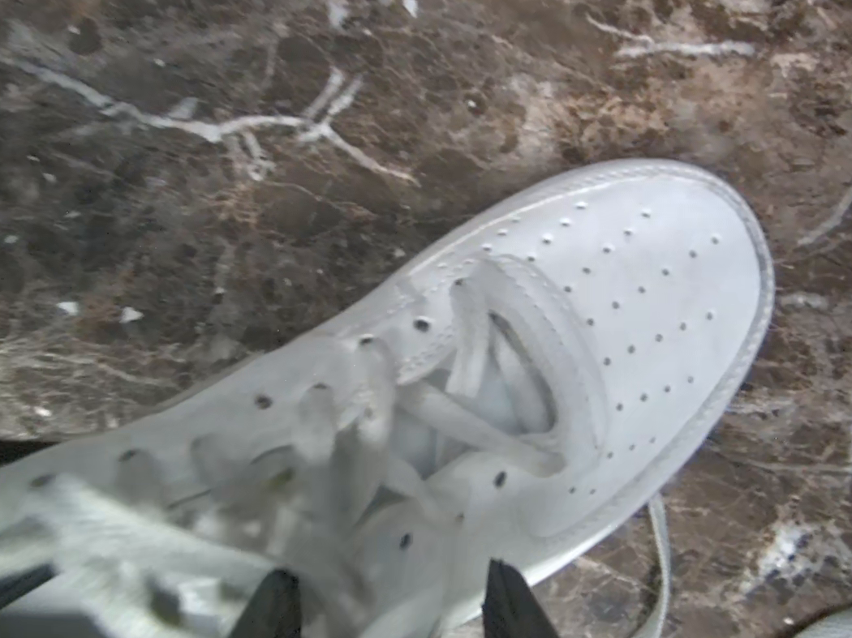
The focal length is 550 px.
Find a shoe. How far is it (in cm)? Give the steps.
Position in the image: (484, 414)
Edges: (107, 637), (773, 290)
Size in the image = √((773 - 107)² + (637 - 290)²) = 751 px
Physical size ≈ 16.7 cm
Distance from the camera = focal length × physical size / size in the image = 550 × 16.7 / 751 = 12.2 cm
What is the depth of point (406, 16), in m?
0.224
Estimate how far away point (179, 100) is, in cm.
23.3
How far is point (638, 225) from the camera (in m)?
0.142
